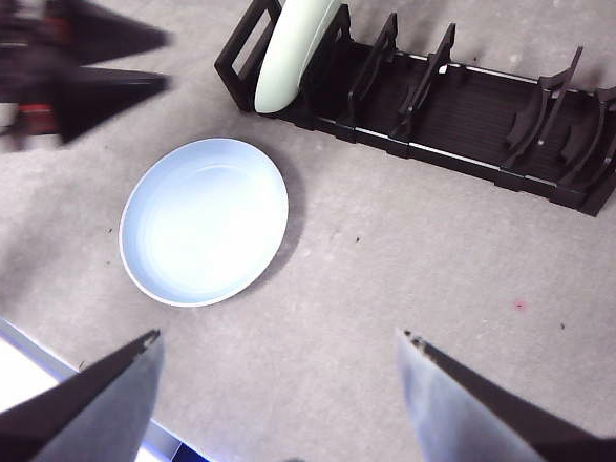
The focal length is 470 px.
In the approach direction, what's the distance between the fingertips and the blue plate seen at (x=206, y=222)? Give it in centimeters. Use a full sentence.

The axial distance from the jaws to the blue plate seen at (x=206, y=222) is 40 cm.

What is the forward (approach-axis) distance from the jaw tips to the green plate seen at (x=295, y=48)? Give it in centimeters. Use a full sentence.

Along the gripper's pointing direction, the green plate seen at (x=295, y=48) lies ahead of the fingertips by 34 cm.

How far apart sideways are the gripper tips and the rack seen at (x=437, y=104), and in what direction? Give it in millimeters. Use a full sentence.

To line the gripper up with the rack seen at (x=437, y=104), it needs to move 157 mm to the right.

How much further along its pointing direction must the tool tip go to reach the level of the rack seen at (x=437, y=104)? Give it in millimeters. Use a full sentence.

For the fingertips to be even with the rack seen at (x=437, y=104), the arm must advance 407 mm.

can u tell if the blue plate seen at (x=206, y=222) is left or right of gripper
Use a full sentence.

For alignment with the blue plate seen at (x=206, y=222), the direction of travel is left.

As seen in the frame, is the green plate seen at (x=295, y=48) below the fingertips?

No.

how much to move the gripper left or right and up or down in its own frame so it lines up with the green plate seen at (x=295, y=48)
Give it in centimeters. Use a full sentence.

To center the green plate seen at (x=295, y=48) on the tool axis, the gripper moves 1 cm to the right and 9 cm up.

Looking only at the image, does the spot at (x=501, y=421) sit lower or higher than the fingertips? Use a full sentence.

The spot at (x=501, y=421) is lower in the image.

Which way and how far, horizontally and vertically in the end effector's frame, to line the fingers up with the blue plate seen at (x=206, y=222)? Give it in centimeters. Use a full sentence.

Aligning the claw with the blue plate seen at (x=206, y=222) in the end effector's frame takes 9 cm to the left and 9 cm down.

